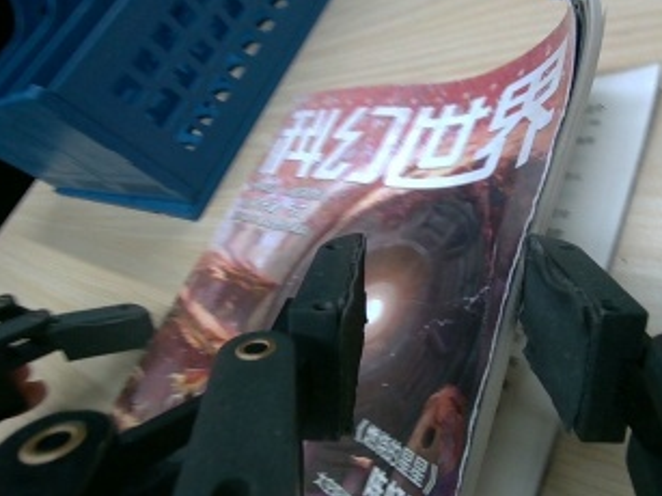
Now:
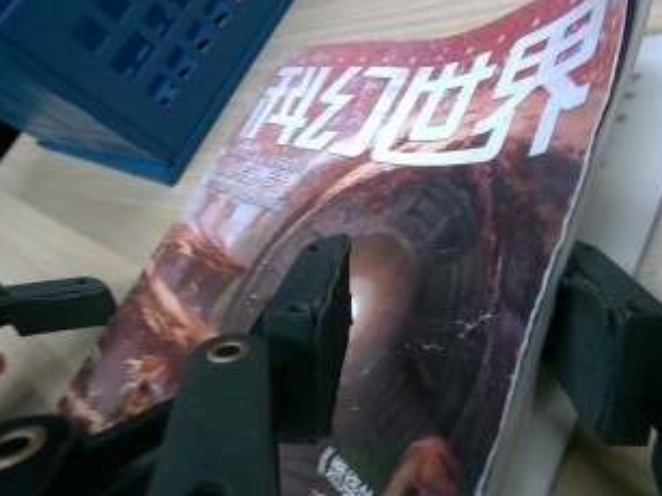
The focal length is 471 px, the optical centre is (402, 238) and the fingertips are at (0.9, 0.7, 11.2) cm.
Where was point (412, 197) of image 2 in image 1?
[425, 213]
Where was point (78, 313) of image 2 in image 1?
[123, 336]
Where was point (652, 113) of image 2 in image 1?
[614, 135]
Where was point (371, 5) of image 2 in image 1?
[371, 55]
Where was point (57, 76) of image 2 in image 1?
[102, 127]
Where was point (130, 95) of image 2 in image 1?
[161, 142]
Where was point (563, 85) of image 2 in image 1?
[539, 112]
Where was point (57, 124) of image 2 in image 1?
[86, 170]
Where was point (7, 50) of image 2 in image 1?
[62, 107]
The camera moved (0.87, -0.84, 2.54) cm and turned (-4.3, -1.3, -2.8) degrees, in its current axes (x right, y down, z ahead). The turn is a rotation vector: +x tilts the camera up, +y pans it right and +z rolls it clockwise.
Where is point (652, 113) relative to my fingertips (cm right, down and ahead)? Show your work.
In image 1: (614, 135)
Lens distortion: small
Without the rotation = (614, 135) rotated by (4.3, 1.3, 2.8) degrees = (637, 107)
Shift in x = 637 - 652 = -15 px
Pixels from centre = 637 - 402 = 235 px
Depth = (focal length * move right - pixels from centre * move ahead) / shift = (471 * 0.87 - 235 * 2.54) / (-15) = (409.77 - 596.9) / (-15) = -187.13 / (-15) = 12.5 cm
Right of the camera = (x - centre x) * depth / focal length = (652 - 402) * 12.5 / 471 = 6.6 cm
Down from the camera = (y - centre y) * depth / focal length = (113 - 238) * 12.5 / 471 = -3.3 cm
Offset = (right, down, depth) - fingertips = (6.6, -3.3, 12.5) - (0.9, 0.7, 11.2) = (5.7, -4.0, 1.3) cm
Is that point where the fingertips would close? no
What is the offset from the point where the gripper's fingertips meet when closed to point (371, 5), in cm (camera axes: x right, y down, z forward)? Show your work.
In image 1: (371, 55)
Lens distortion: small
Without the rotation = (371, 55) rotated by (4.3, 1.3, 2.8) degrees = (391, 12)
Shift in x = 391 - 371 = 20 px
Pixels from centre = 391 - 402 = -11 px
Depth = (focal length * move right - pixels from centre * move ahead) / shift = (471 * 0.87 - (-11) * 2.54) / 20 = (409.77 - (-27.94)) / 20 = 437.71 / 20 = 21.9 cm
Right of the camera = (x - centre x) * depth / focal length = (371 - 402) * 21.9 / 471 = -1.4 cm
Down from the camera = (y - centre y) * depth / focal length = (5 - 238) * 21.9 / 471 = -10.8 cm
Offset = (right, down, depth) - fingertips = (-1.4, -10.8, 21.9) - (0.9, 0.7, 11.2) = (-2.3, -11.5, 10.7) cm
Is that point where the fingertips would close? no
